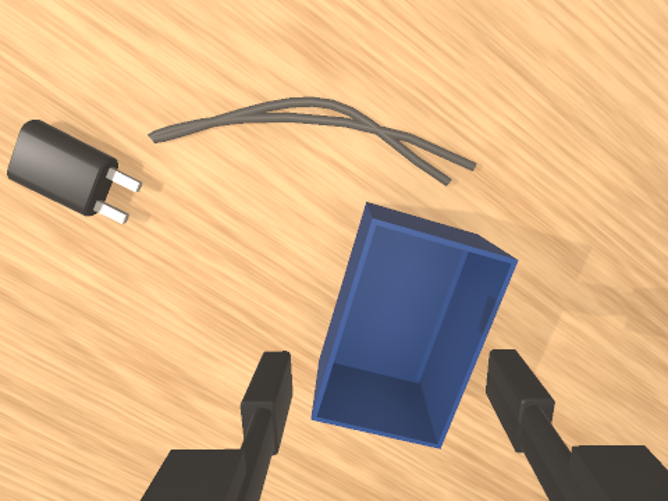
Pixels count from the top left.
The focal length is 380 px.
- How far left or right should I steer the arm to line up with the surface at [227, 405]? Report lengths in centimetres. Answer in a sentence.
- With respect to the gripper tips, the lateral displacement of the surface at [227, 405] is 10.6 cm left.
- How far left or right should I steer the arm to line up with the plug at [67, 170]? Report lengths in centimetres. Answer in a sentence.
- With respect to the gripper tips, the lateral displacement of the plug at [67, 170] is 17.5 cm left.
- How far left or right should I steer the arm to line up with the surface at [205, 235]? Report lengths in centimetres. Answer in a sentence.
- With respect to the gripper tips, the lateral displacement of the surface at [205, 235] is 10.9 cm left.
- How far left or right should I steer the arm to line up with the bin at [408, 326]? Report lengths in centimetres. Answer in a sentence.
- With respect to the gripper tips, the lateral displacement of the bin at [408, 326] is 2.5 cm right.
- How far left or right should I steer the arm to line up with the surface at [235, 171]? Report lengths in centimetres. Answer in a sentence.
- With respect to the gripper tips, the lateral displacement of the surface at [235, 171] is 8.6 cm left.
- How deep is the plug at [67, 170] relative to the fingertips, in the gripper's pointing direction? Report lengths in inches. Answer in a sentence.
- Measured along the approach axis, the fingertips are short of the plug at [67, 170] by 4.5 in.
